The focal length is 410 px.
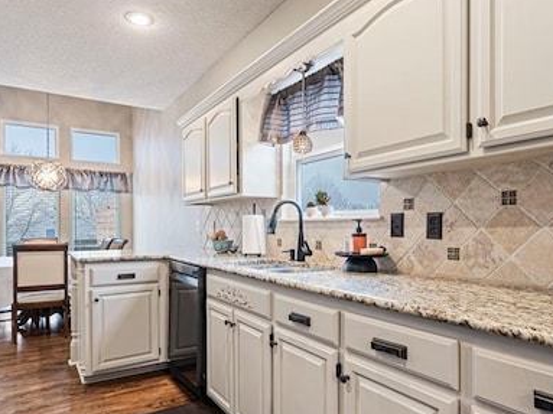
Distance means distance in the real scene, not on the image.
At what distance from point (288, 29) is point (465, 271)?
195 centimetres

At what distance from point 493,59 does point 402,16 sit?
460 mm

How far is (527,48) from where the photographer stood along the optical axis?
4.01ft

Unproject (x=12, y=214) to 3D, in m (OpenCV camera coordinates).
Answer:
(-4.06, 0.12, 6.20)

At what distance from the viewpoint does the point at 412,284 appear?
1566mm

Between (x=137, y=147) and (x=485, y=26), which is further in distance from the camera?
(x=137, y=147)

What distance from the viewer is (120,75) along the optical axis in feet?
13.2

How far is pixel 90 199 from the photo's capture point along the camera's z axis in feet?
22.5

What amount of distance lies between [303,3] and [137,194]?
512cm

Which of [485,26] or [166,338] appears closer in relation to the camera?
[485,26]

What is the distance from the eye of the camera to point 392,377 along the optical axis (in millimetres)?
1215

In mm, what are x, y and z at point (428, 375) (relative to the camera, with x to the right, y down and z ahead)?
(417, 468, 1103)

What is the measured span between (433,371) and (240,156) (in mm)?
2124

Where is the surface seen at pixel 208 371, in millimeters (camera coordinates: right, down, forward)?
(-413, 1003, 2412)

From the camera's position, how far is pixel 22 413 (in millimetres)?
2413

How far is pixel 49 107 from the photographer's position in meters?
6.57

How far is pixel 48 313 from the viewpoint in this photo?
446 centimetres

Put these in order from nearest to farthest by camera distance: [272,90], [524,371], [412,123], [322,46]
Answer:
[524,371] < [412,123] < [322,46] < [272,90]

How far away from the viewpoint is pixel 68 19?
2.94m

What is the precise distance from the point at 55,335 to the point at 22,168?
318cm

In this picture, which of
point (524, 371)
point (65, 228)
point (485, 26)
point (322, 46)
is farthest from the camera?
point (65, 228)

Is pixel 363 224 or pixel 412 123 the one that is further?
pixel 363 224

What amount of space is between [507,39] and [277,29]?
190 centimetres
